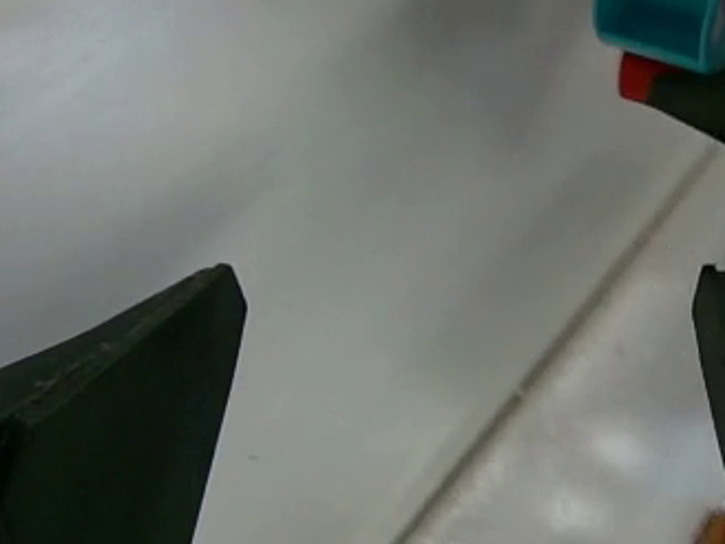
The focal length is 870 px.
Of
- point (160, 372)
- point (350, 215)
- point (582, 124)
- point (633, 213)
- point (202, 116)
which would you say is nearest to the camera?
point (160, 372)

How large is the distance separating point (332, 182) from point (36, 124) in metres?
0.082

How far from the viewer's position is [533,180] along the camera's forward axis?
1.007ft

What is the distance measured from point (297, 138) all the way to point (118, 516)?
0.126 m

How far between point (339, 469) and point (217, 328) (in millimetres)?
158

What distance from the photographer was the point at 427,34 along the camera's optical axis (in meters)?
0.238

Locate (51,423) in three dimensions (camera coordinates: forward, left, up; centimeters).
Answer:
(9.6, 3.1, -1.5)

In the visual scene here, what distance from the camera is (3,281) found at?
184mm

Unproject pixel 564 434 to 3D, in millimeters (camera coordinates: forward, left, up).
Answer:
(401, -94, -75)

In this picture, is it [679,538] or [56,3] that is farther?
[679,538]

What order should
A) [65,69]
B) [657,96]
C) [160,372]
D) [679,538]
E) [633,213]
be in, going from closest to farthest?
[160,372]
[65,69]
[657,96]
[633,213]
[679,538]

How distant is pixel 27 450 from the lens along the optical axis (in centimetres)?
9.2

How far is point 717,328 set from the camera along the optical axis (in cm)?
13.0

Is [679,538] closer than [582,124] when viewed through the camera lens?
No

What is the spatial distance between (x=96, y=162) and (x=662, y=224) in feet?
0.940

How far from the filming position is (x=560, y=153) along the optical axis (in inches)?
12.33

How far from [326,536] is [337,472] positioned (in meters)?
0.025

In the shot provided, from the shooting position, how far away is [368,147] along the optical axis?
0.789ft

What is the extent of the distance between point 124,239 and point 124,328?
0.081 meters

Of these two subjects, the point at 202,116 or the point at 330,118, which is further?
the point at 330,118

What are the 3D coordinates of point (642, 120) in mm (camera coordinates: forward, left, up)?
(348, -117, 63)

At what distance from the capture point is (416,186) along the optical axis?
262mm

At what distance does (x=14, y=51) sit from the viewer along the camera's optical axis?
16.6 cm
